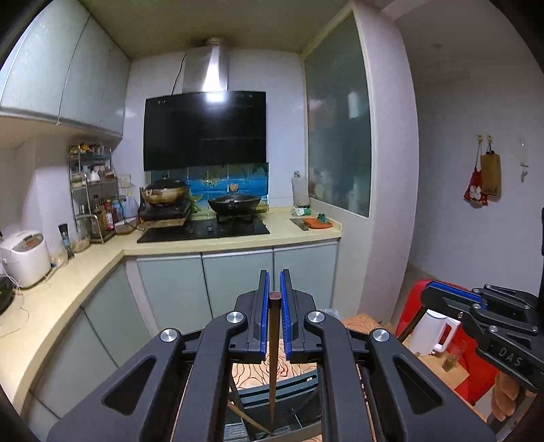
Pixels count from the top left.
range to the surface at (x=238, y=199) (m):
1.138
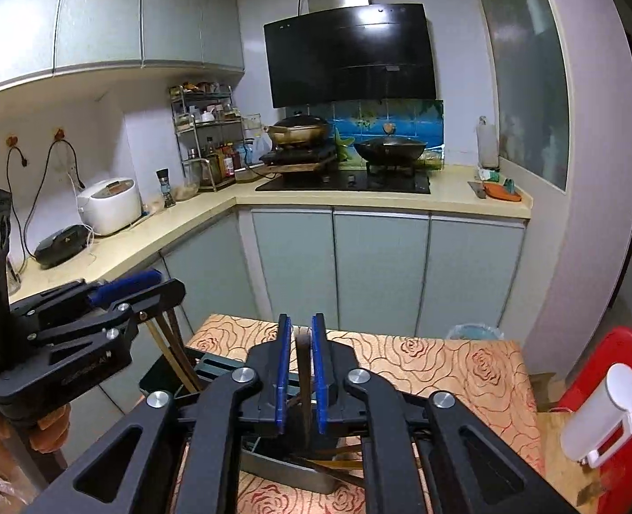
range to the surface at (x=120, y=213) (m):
0.885
